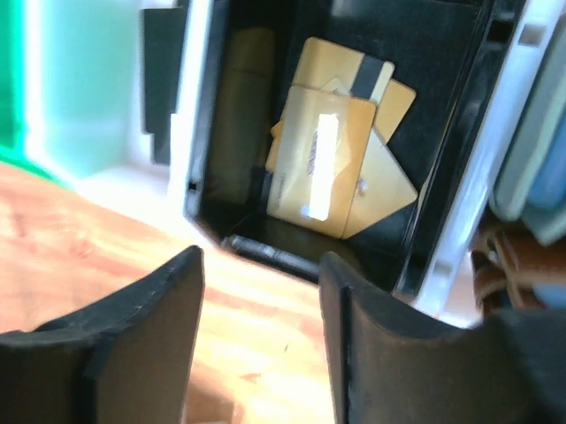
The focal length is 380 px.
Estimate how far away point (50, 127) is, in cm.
23.6
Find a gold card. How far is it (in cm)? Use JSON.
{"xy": [330, 118], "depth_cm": 22.7}
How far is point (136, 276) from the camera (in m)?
0.335
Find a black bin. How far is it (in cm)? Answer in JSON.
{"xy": [442, 39], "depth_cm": 19.6}
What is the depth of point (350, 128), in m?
0.224
